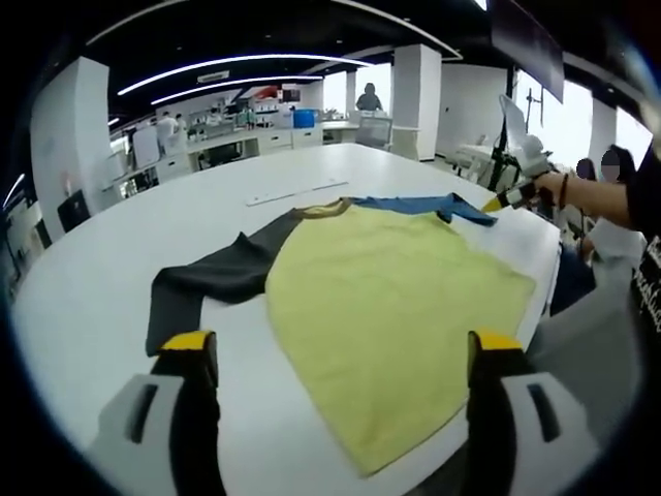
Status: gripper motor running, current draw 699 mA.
Q: What's the camera's distance to the point at 512,285 (centimeters)?
A: Roughly 26.9 cm.
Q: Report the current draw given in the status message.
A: The current draw is 699 mA.
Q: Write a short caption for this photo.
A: A multicoloured long-sleeved top spread on a white table in front of a gripper.
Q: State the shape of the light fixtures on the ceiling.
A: They are long, thin strips that look curved in this view.
Q: Could you estimate how far the yellow garment at 392,310 is from the camera (centimeters)?
A: The yellow garment at 392,310 sits about 25.0 cm away.
Q: What's the distance from my viewpoint to the point at 383,365 (centimeters)?
A: Estimated at 19.1 cm.
Q: depth check: the point at 509,286 vs the point at 469,150, which is farther
A: That's the point at 469,150.
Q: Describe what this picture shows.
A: A long-sleeved top with a yellow-green body, one dark grey sleeve and one blue sleeve lies on a white table in an office or lab, with gripper jaws in the foreground and people in the background.
